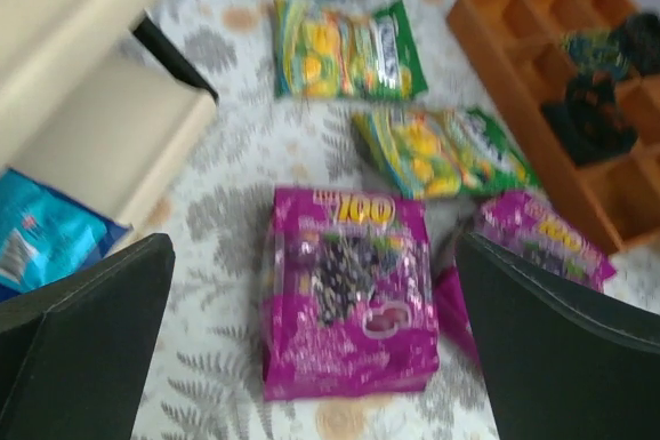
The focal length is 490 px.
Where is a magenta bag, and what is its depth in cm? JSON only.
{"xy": [351, 328], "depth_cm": 36.8}
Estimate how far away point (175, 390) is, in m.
0.378
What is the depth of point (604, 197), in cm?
55.2
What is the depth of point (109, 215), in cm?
39.9
